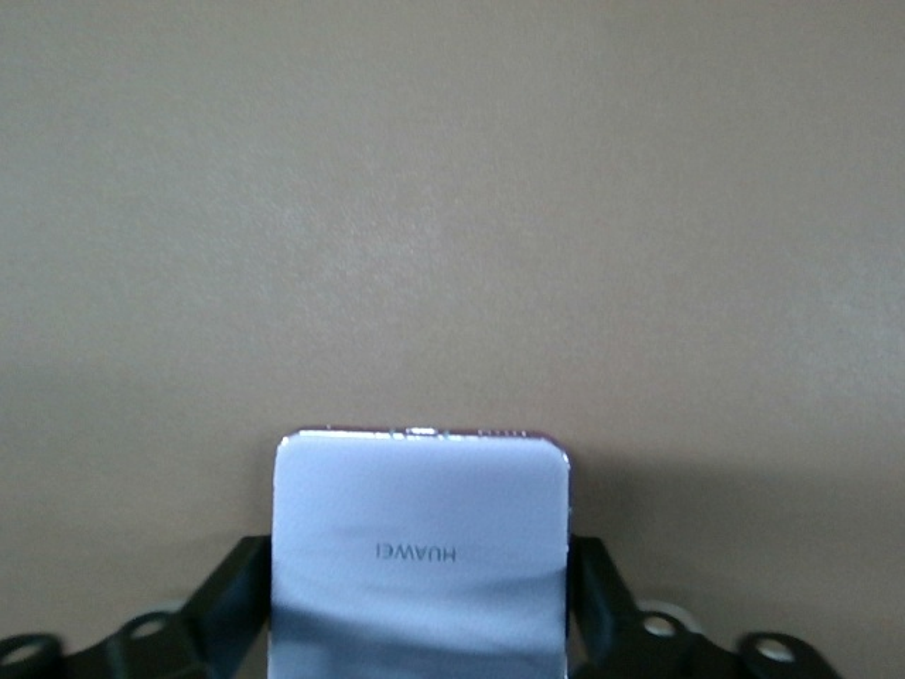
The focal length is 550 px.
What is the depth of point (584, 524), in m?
0.149
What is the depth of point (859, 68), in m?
0.155
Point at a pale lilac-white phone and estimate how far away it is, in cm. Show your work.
Location: (422, 538)
Endpoints: (272, 552), (566, 556)
Size in the image = √((566 − 272)² + (556 − 552)²) = 294 px
Physical size ≈ 7.0 cm
Distance from the camera = focal length × physical size / size in the image = 550 × 7.0 / 294 = 13.1 cm
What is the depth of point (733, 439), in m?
0.150
